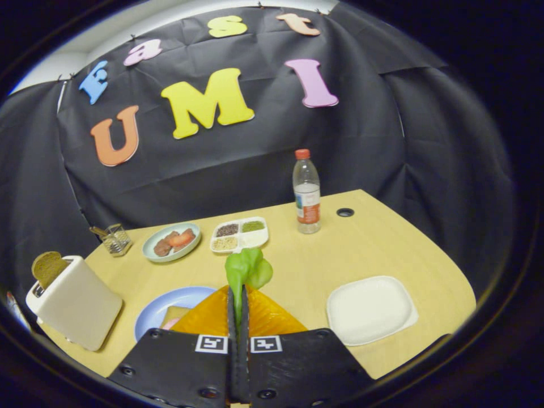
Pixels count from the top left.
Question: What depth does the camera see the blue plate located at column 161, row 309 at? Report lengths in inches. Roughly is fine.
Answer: approx. 9 inches

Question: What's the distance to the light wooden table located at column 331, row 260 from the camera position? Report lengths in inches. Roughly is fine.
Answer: approx. 14 inches

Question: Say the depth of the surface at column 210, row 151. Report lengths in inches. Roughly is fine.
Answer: approx. 28 inches

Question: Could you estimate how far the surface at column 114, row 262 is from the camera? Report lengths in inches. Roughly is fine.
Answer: approx. 17 inches

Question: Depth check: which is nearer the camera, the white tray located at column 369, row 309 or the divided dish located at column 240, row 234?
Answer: the white tray

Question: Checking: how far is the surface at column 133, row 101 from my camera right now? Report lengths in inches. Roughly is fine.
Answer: approx. 21 inches

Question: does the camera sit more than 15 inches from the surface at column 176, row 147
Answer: yes

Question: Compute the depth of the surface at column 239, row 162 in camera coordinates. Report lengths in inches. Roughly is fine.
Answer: approx. 29 inches

